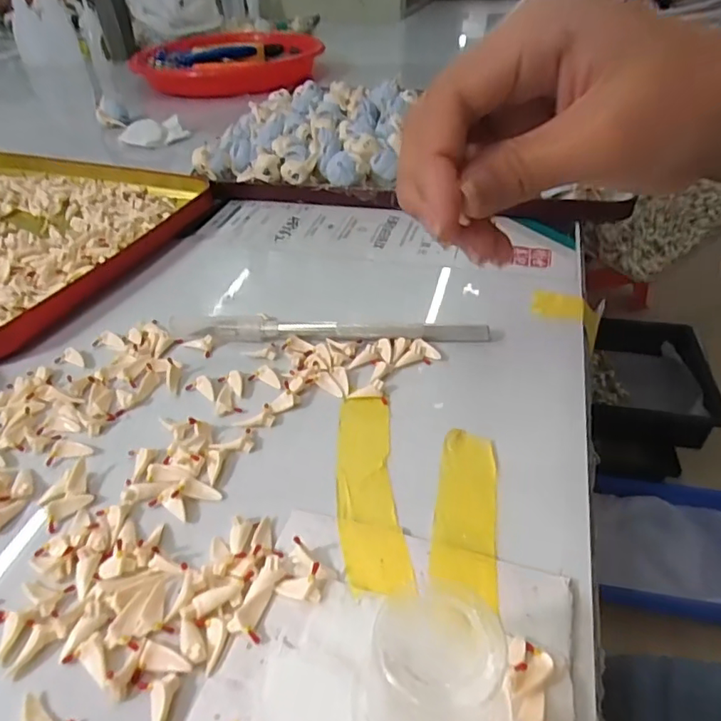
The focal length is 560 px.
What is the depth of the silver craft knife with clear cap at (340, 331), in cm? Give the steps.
Opposite edges: (170, 329), (489, 329)
Physical span ≈ 14.9 cm
Span in pixels = 489 − 170 = 319 px
Distance from the camera = focal length × physical span / span in pixels = 560 × 14.9 / 319 = 26.2 cm
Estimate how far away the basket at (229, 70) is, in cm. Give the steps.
Opposite edges: (129, 66), (325, 48)
Physical span ≈ 23.4 cm
Span in pixels = √((325 − 129)² + (66 − 48)²) = 197 px
Distance from the camera = focal length × physical span / span in pixels = 560 × 23.4 / 197 = 66.5 cm
